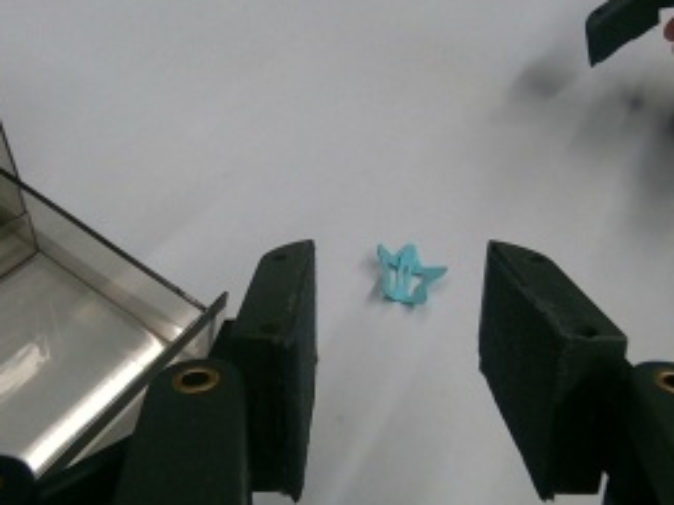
Find the depth of the clip located at <407, 274>.
Answer: 0.195m.
Now find how far the clip located at <407, 274> is from the surface at <11, 266>.
Answer: 0.124m.
How far into the scene is the surface at <266, 134>, counting from the camera?
Answer: 0.237m.
Between the surface at <74, 79> and the surface at <199, 259>, which is further from where the shot was taken?
Answer: The surface at <74, 79>.
How much distance separates the camera from the surface at <225, 81>?
Answer: 0.258m.
